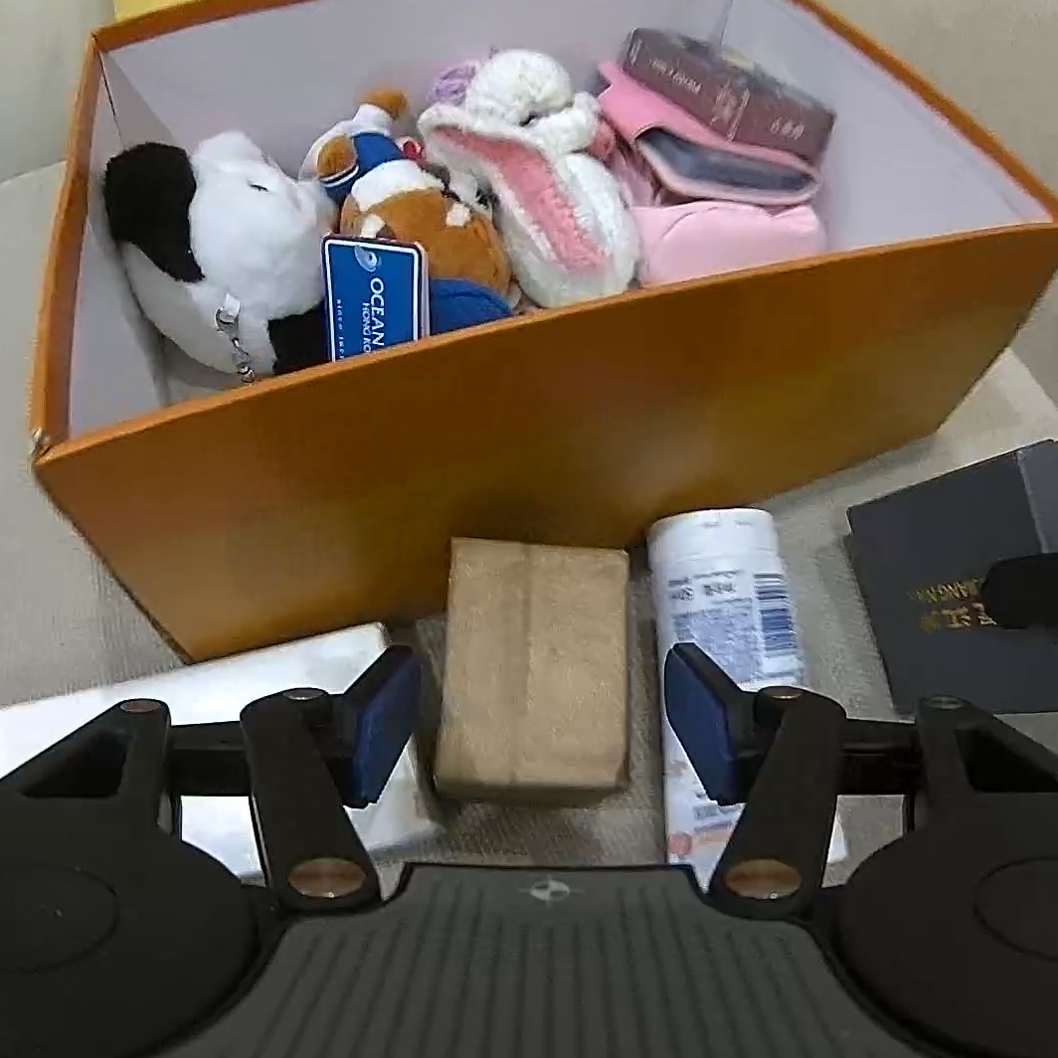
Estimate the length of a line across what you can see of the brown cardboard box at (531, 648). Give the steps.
True size ≈ 5.2 cm
Edge pixels: (529, 803), (534, 545)
Apparent size = √((534 - 529)² + (803 - 545)²) = 258 px
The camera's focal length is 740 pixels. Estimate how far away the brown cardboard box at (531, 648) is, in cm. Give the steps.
Depth = focal length · true size / apparent size = 740 · 5.2 / 258 = 14.9 cm
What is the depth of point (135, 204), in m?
0.18
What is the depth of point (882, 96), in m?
0.25
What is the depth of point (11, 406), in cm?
25.1
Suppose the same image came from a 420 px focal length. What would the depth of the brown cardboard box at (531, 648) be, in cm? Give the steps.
Depth = focal length · true size / apparent size = 420 · 5.2 / 258 = 8.5 cm
